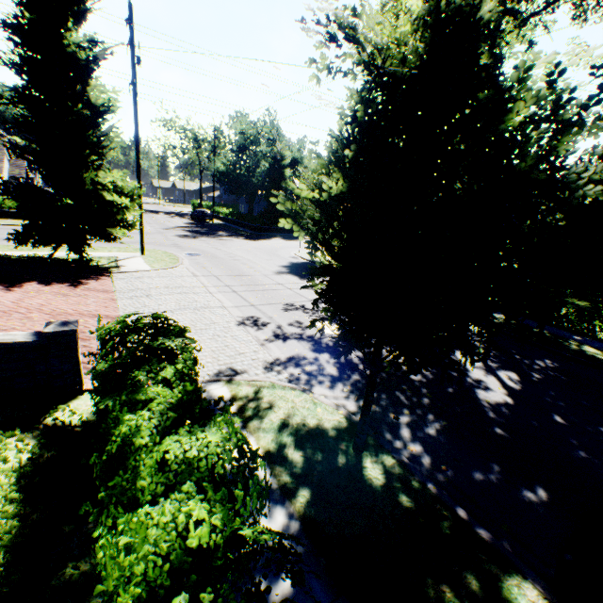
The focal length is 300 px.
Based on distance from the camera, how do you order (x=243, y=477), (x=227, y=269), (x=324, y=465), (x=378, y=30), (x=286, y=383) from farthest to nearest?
(x=227, y=269) → (x=286, y=383) → (x=324, y=465) → (x=378, y=30) → (x=243, y=477)

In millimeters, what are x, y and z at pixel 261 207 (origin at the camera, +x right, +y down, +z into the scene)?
(-7325, -17150, 55156)

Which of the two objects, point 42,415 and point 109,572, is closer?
point 109,572

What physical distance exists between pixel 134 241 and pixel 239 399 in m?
20.2

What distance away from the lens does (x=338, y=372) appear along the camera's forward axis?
750cm

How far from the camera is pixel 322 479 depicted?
442cm

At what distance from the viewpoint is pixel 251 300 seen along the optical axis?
12141mm

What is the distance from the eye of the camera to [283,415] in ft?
18.5

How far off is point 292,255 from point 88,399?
19163 mm

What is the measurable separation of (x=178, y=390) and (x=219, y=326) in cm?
600

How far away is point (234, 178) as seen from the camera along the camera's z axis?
40.8 metres

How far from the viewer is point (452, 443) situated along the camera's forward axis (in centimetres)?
560

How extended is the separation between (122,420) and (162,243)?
21863 millimetres

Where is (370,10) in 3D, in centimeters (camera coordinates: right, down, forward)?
(73, -304, 316)

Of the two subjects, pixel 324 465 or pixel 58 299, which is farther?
pixel 58 299

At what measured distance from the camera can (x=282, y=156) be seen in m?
36.8

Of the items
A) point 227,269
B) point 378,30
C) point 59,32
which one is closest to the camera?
point 378,30

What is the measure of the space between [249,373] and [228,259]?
13721 mm

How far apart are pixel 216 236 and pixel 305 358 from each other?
2406 cm

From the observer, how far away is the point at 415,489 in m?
4.42

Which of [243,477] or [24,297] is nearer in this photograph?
[243,477]

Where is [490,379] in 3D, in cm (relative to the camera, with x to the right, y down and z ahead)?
(506, 208, 808)

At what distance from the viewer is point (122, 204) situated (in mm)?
13109
